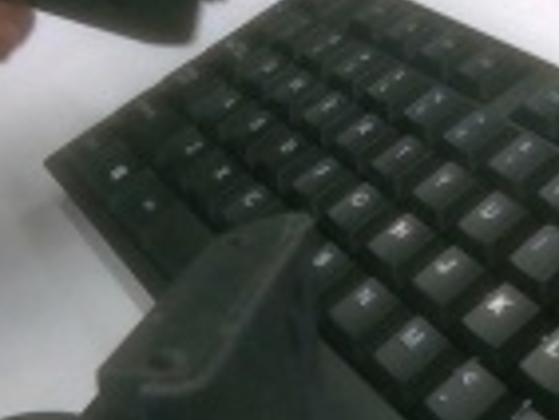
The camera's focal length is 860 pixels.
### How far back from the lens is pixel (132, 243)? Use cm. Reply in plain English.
The distance between the lens and pixel (132, 243) is 26.7cm.

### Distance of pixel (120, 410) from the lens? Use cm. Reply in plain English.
Measured from the camera, pixel (120, 410) is 7.4cm away.

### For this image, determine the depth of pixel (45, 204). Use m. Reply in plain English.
Seen from the camera, pixel (45, 204) lies at a depth of 0.324m.

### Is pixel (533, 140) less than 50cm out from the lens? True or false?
True

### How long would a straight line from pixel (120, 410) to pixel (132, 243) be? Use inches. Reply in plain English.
Straight-line distance, pixel (120, 410) to pixel (132, 243): 7.7in.

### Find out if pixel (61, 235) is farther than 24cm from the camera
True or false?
True

